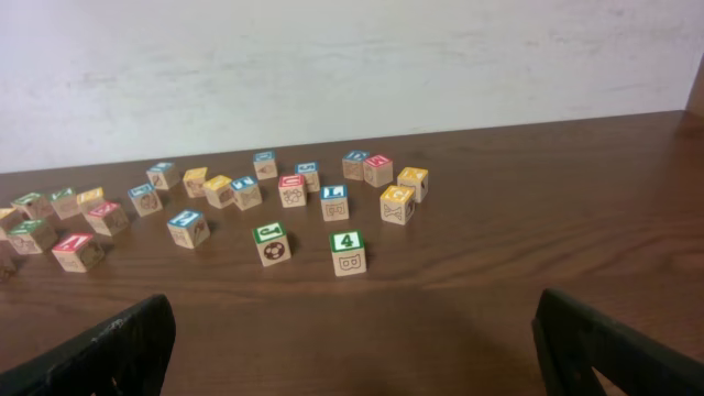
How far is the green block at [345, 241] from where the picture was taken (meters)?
0.334 m

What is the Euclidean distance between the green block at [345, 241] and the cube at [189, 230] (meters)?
0.181 m

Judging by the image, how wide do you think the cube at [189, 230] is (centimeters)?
3.9 cm

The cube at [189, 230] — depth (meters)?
0.390 m

